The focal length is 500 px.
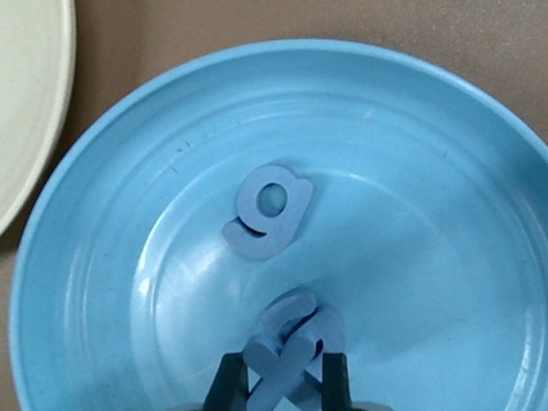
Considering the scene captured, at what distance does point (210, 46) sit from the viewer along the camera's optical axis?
7.12 inches

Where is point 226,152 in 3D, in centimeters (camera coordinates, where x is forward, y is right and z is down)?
(17.8, -1.6, -1.9)

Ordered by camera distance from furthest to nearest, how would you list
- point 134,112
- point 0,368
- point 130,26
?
1. point 0,368
2. point 130,26
3. point 134,112

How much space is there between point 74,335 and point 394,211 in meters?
0.124

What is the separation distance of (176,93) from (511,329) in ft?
0.453

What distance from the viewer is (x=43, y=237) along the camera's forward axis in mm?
174

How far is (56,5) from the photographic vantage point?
169mm

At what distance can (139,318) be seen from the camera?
0.637 ft

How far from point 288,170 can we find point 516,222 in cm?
7.8

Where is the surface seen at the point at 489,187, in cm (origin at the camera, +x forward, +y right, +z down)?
(16.0, 7.1, -0.6)

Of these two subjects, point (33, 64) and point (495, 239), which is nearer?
point (495, 239)

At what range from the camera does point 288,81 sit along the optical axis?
161 mm

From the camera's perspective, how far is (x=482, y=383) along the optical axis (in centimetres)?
17.4

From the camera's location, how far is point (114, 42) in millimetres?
186

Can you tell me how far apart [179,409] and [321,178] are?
9.9cm

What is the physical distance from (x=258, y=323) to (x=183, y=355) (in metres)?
0.039

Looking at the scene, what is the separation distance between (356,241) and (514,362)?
0.069m

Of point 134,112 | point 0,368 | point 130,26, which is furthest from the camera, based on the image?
point 0,368

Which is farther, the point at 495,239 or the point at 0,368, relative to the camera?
the point at 0,368

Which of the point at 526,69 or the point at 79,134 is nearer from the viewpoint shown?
the point at 526,69

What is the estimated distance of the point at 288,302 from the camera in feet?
0.580

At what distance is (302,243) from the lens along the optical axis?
182 mm

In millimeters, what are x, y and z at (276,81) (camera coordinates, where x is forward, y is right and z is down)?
(161, 1, -40)
